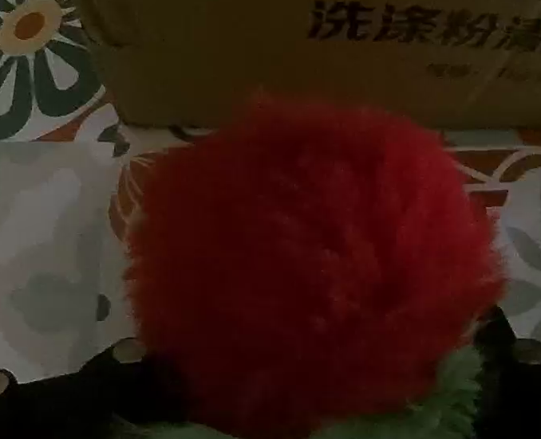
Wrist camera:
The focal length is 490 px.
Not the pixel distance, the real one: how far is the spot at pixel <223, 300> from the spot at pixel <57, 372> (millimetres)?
77
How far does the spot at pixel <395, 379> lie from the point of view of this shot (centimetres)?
7.3
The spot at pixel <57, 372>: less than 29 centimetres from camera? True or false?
True.
